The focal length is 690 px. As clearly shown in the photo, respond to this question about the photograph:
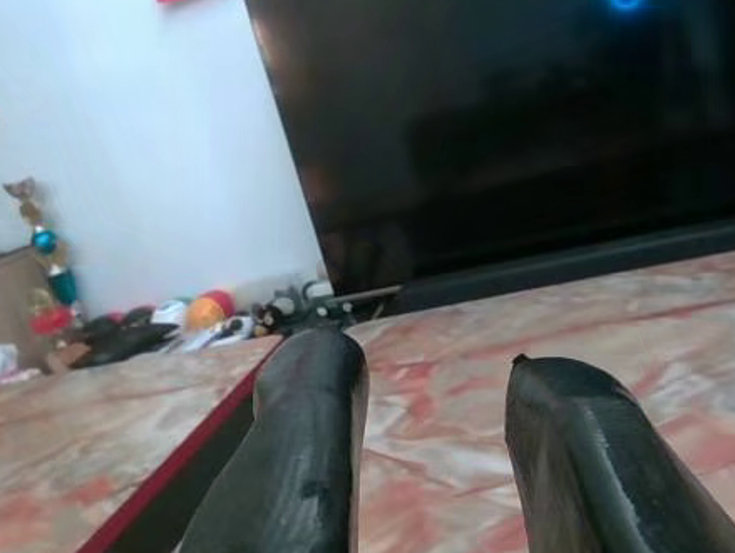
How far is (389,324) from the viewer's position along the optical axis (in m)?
0.841

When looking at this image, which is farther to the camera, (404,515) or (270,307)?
(270,307)

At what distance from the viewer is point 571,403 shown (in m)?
0.077

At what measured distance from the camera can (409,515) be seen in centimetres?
43.8

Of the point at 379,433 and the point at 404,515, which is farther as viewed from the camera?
the point at 379,433

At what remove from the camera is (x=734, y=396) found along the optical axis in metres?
0.462

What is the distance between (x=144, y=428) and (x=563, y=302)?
18.96 inches

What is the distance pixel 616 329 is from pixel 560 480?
1.956 feet

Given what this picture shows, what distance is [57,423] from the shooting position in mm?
838

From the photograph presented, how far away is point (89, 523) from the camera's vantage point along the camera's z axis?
0.555 m

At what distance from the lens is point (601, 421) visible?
72 mm

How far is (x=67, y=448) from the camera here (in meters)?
0.744

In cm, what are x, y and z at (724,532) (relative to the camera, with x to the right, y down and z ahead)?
(3.3, 2.3, 6.0)

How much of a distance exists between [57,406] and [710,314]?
80.3 centimetres

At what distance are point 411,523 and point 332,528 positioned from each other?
393mm

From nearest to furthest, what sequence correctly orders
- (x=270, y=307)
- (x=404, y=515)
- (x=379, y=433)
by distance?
(x=404, y=515) < (x=379, y=433) < (x=270, y=307)

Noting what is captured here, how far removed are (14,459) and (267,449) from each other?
2.670 ft

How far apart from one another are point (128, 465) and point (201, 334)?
2.678 feet

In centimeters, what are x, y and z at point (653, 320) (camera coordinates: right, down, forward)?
(26.4, 4.1, 62.1)

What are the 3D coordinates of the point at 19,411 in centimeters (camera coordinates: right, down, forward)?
(-48.7, 18.8, 93.5)

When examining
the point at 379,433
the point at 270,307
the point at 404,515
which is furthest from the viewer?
the point at 270,307

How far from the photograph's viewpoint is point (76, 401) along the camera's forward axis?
902 mm
